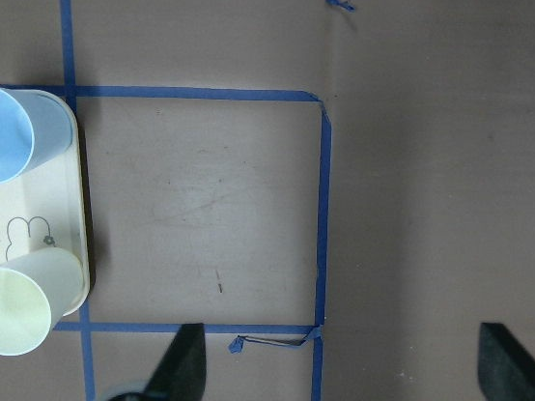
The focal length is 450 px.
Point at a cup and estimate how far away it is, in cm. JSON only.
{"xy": [42, 282], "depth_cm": 36.9}
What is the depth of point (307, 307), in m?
0.46
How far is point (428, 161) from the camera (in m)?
0.43
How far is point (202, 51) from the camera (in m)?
0.41
